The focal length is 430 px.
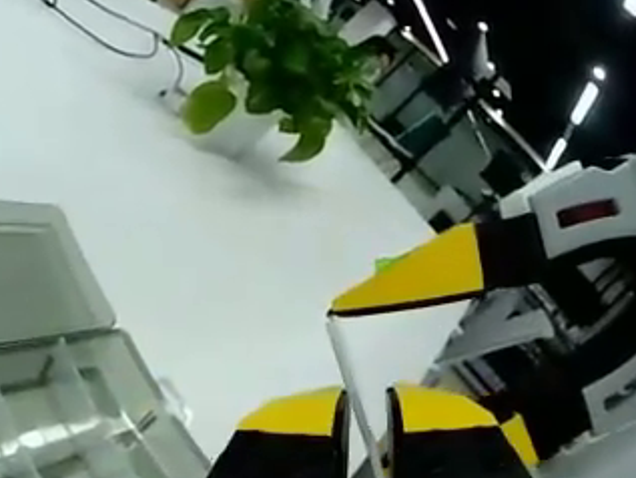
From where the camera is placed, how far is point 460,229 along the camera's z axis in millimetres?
120

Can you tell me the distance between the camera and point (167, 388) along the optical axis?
0.824 ft

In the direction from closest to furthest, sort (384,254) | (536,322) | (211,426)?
(211,426), (384,254), (536,322)

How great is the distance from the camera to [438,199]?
484.6 cm

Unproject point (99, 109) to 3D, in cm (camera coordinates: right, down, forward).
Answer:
(-29.0, -16.0, 48.2)

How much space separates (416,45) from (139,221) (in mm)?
5291

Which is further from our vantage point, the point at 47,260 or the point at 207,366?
the point at 207,366

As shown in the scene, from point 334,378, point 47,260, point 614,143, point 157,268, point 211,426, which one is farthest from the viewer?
point 614,143

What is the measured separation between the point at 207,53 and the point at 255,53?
0.077 m

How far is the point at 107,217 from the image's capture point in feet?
1.235

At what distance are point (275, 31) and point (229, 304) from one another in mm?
410

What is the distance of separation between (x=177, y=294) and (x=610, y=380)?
0.360 meters

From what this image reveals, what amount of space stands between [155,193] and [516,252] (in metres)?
0.434

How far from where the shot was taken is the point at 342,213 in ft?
3.142

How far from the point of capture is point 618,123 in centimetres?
353.8

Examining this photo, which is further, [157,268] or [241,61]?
[241,61]

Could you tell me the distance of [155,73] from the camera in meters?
0.699

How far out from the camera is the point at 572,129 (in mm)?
4330

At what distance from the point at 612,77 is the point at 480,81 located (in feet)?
7.447

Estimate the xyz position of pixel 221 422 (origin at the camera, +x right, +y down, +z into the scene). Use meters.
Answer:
(-0.080, 0.149, 0.314)

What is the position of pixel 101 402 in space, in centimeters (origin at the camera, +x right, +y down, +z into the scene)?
(-14.8, 11.2, 24.4)

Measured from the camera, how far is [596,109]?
3.721 meters

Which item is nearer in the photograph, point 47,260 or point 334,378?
point 47,260
